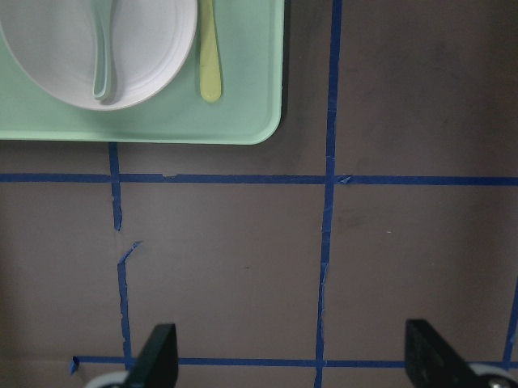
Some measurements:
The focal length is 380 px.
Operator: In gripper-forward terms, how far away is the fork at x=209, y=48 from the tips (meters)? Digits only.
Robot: 0.25
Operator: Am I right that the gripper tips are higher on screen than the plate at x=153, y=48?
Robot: no
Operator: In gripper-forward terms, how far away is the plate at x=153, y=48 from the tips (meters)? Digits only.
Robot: 0.25
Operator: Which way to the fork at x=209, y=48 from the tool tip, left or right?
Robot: left
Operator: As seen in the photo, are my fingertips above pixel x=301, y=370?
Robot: yes
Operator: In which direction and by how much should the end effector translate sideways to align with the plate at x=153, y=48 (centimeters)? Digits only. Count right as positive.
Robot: -13
